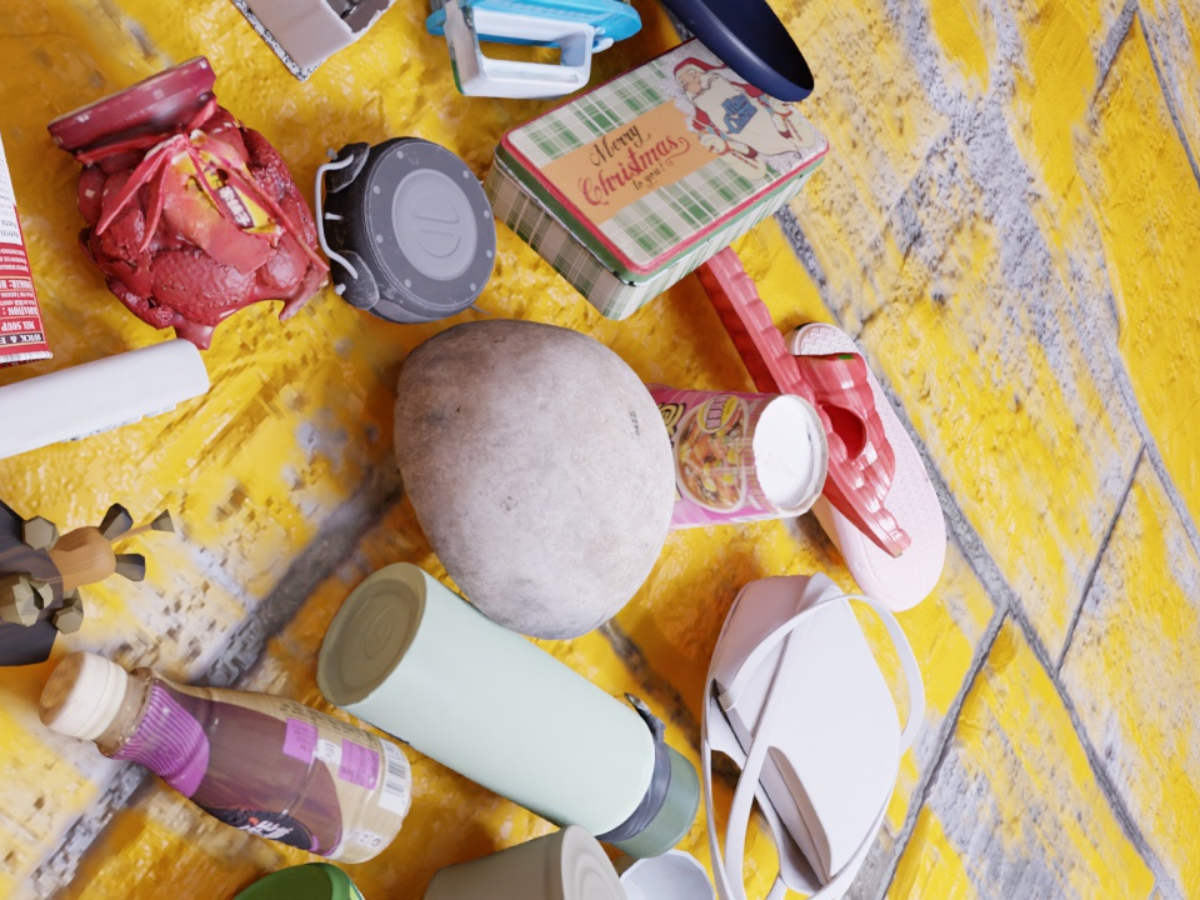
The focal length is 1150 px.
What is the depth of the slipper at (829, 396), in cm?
72.8
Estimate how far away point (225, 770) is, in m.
0.47
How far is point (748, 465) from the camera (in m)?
0.64
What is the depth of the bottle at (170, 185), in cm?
47.9
